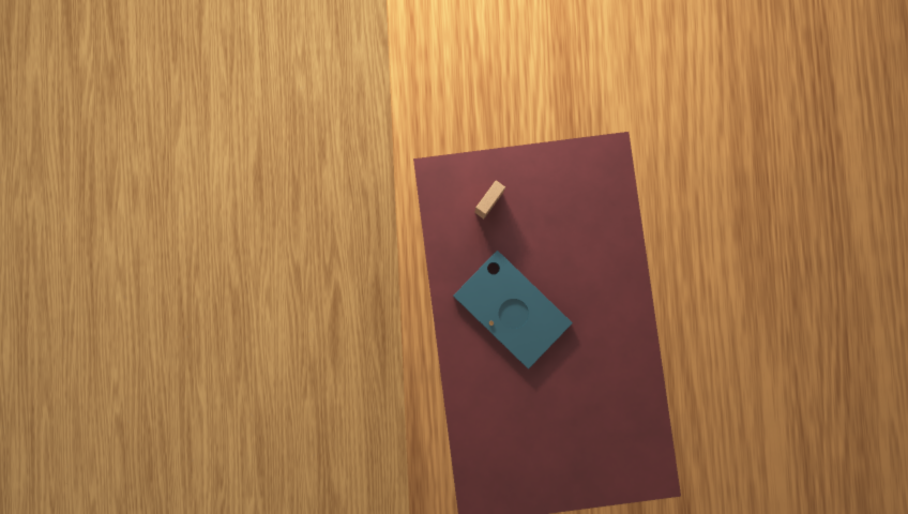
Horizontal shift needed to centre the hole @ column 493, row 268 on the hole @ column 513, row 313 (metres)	0.07 m
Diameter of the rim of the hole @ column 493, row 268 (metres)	0.02 m
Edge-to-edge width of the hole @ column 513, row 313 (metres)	0.04 m
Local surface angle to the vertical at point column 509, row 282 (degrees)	90°
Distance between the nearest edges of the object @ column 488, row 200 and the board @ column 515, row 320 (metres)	0.05 m
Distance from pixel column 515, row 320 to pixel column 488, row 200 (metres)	0.17 m
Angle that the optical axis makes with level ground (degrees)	87°
